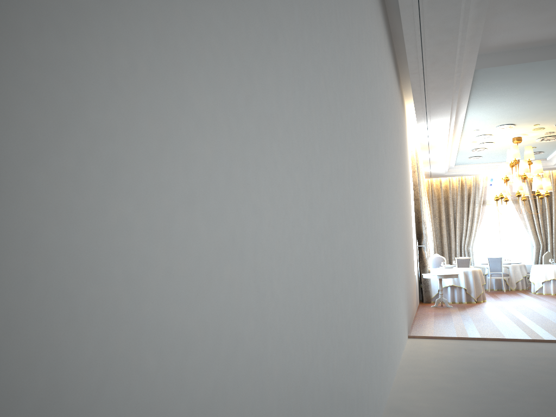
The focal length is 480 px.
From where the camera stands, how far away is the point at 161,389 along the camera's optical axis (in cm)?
85

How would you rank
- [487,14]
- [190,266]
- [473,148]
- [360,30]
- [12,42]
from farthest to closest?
1. [473,148]
2. [487,14]
3. [360,30]
4. [190,266]
5. [12,42]

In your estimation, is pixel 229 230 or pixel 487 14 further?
pixel 487 14

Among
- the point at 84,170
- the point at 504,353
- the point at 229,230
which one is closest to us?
the point at 84,170

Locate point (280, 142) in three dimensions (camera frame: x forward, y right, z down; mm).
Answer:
(1602, 8, -219)

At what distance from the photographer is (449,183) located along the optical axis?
59.0 feet

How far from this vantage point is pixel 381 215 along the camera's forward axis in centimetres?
459

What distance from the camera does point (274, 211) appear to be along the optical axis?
150cm

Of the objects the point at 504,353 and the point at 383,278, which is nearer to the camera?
the point at 383,278

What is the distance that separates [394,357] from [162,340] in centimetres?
463

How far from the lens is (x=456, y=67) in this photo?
7.46m

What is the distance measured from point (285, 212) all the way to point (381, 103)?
12.6ft

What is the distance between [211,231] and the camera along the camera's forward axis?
3.53ft

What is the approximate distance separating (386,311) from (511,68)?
5668 mm

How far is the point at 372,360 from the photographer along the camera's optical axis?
3.44 meters

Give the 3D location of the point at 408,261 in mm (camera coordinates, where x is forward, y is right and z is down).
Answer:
(8517, 2310, 946)

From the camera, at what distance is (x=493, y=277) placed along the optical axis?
1514 cm

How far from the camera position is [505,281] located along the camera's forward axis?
613 inches

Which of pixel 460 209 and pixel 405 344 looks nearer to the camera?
pixel 405 344

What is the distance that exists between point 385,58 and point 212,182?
5421 millimetres

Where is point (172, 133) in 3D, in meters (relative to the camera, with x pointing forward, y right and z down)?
(0.93, -0.20, -0.14)

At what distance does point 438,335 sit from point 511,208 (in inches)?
734

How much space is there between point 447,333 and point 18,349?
7.74 meters
